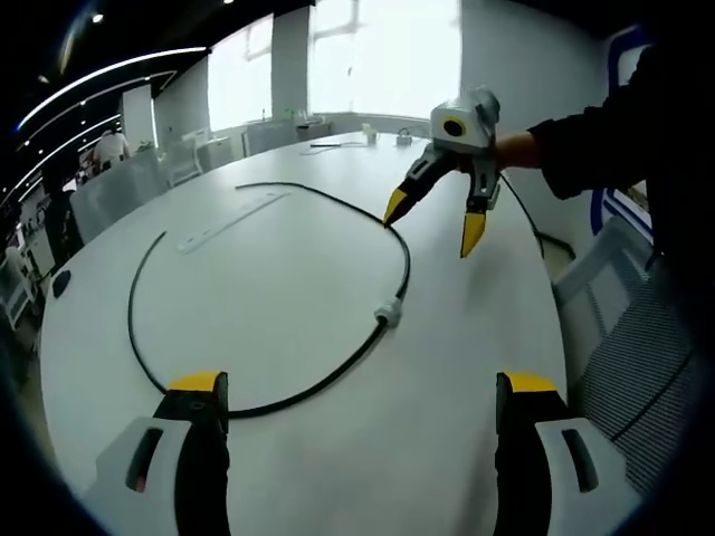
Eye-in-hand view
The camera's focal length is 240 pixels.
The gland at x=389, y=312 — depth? Roughly 23 cm from the viewpoint.
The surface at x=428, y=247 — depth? Roughly 36 cm from the viewpoint.
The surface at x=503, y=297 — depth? Roughly 27 cm from the viewpoint.
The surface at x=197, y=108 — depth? Roughly 286 cm from the viewpoint.
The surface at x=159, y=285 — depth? Roughly 26 cm from the viewpoint.
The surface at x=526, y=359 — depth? Roughly 20 cm from the viewpoint.
